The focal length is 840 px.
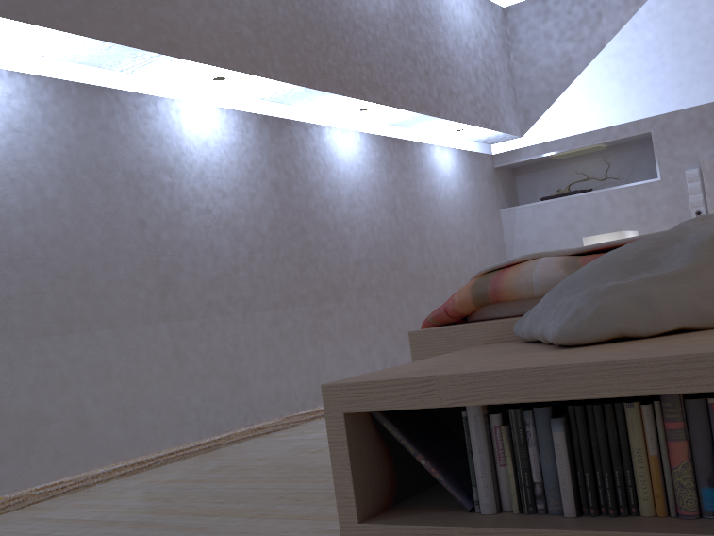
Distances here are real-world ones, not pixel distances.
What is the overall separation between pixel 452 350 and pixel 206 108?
1691mm

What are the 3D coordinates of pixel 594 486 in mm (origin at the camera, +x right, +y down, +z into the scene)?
(375, 344, 1300)

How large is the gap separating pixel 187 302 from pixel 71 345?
20.0 inches

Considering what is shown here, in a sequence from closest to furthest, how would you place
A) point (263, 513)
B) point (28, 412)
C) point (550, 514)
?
1. point (550, 514)
2. point (263, 513)
3. point (28, 412)

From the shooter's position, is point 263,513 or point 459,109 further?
point 459,109

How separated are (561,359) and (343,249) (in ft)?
8.54

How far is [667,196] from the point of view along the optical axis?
4691mm

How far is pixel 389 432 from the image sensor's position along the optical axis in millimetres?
1588

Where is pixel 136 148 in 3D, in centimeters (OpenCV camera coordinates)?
(-78, -42, 300)

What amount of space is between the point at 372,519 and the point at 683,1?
4086 mm

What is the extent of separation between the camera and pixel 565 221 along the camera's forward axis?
5057mm

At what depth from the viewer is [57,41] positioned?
263 cm

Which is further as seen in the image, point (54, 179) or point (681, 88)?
point (681, 88)

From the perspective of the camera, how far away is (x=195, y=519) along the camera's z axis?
1.97 meters

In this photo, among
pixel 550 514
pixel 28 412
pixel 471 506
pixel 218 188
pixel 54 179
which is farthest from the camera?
pixel 218 188

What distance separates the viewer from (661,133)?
15.4 feet

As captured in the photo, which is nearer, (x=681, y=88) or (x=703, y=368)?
(x=703, y=368)

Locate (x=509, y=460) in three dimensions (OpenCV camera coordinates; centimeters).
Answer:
(25, 32, 138)

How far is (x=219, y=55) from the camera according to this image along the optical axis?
3.08 m

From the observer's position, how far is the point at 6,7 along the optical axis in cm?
241

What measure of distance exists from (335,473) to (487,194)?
152 inches

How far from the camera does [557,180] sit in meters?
5.39

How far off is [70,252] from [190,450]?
0.81 metres
